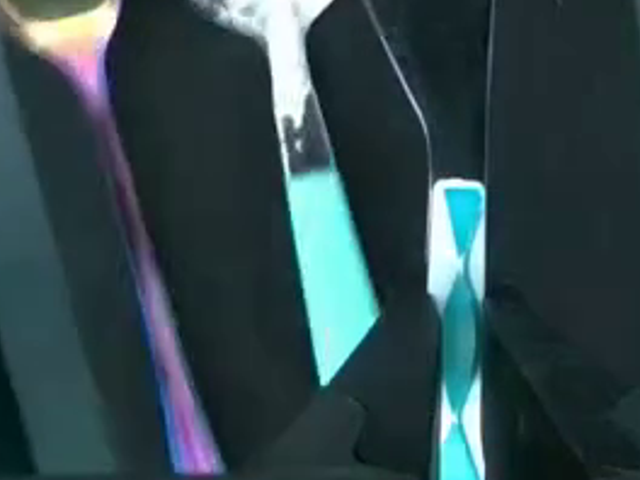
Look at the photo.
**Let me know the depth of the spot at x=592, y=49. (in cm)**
15 centimetres.

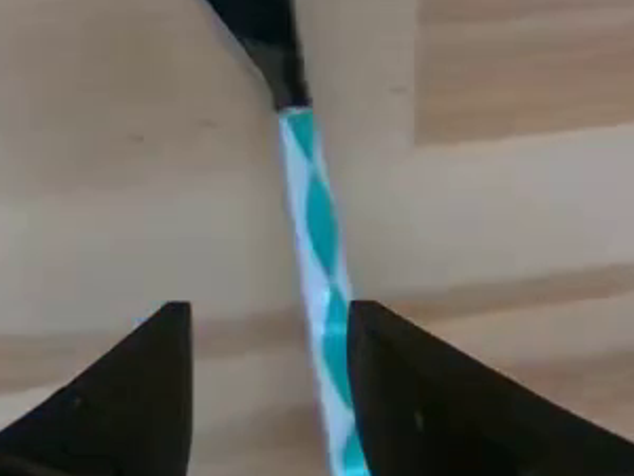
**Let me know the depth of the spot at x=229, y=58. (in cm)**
13 centimetres.

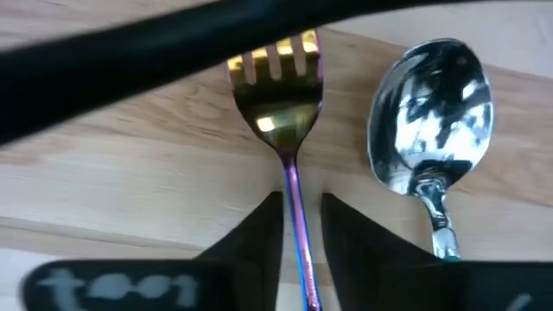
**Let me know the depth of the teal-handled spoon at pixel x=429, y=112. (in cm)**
9 centimetres.

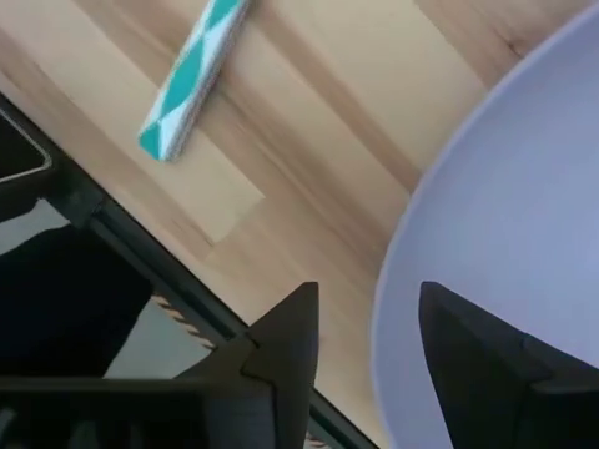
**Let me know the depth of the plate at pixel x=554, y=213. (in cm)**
14 centimetres.

